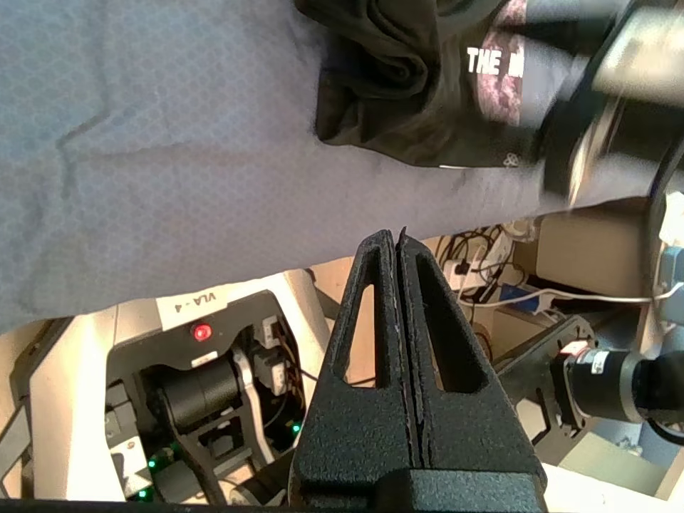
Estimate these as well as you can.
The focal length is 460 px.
Query: Report the point-to-point distance between the point at (60, 439) and the point at (40, 340). I need it in mm. Roughly is fine.
Result: 131
Query: Which of the point at (428, 166) and the point at (60, 439) is the camera farther from?
Result: point at (60, 439)
Query: What is the distance between the point at (244, 392) and the point at (358, 213), measured point to point? I need it in mm. Roughly is fine.
Result: 504
Query: How far is the point at (428, 166) from the point at (191, 207)? I need it in mm. Roughly is fine.
Result: 219
Query: does the point at (244, 392) exceed 1000 mm in distance from the camera
Write 1 for yes and 0 for no.
Result: 0
Query: Let me know the depth of the point at (63, 262). I need it in mm. Roughly is fine.
Result: 273
